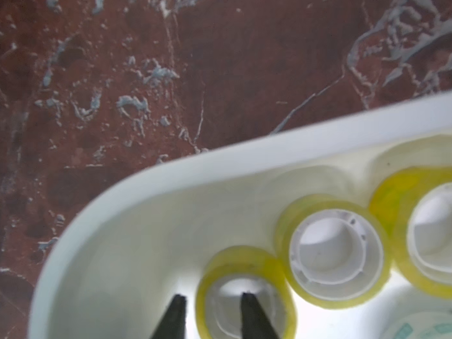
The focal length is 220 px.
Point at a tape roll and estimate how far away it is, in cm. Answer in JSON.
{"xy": [333, 252], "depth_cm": 10.3}
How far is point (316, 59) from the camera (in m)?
0.10
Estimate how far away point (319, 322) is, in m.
0.11
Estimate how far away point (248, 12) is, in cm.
9.9
